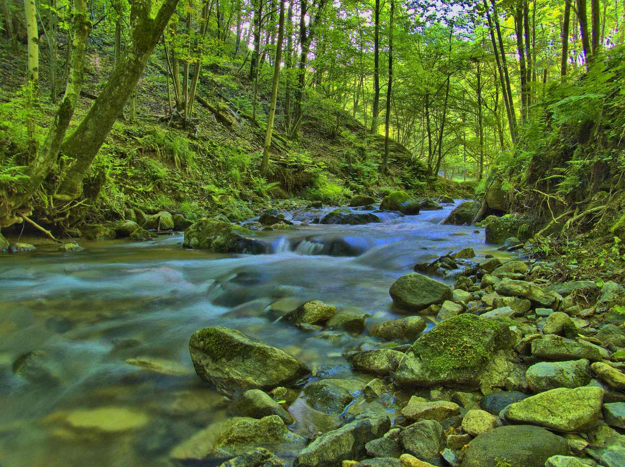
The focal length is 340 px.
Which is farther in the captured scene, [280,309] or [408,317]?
[280,309]

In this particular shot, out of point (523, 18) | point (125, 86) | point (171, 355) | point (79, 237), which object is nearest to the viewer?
point (171, 355)

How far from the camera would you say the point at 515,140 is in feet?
35.3

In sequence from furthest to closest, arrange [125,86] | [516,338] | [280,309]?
1. [125,86]
2. [280,309]
3. [516,338]

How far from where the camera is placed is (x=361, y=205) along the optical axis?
15.8 meters

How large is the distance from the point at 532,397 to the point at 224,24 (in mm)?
30510

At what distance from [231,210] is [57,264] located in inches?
242

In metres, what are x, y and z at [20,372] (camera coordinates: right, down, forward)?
(-2.56, 1.22, 3.00)

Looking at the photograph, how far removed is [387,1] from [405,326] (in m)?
21.2

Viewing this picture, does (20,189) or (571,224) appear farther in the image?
(20,189)

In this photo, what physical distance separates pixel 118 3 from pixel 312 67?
39.2 feet

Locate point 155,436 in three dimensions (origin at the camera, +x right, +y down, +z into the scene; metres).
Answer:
(-1.07, 1.38, 2.34)

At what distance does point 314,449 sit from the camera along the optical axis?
1968 millimetres

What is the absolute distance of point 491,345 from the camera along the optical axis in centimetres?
259

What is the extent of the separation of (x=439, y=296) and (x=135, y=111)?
1351cm

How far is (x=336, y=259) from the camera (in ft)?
25.1

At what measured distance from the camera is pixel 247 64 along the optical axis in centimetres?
2770

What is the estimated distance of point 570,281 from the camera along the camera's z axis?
150 inches

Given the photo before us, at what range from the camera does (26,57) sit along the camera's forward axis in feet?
50.1

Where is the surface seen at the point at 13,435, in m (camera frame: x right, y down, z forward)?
(-2.01, 1.36, 2.31)

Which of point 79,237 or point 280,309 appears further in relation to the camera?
point 79,237

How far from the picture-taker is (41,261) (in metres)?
6.07

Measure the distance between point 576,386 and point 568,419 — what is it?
457 millimetres
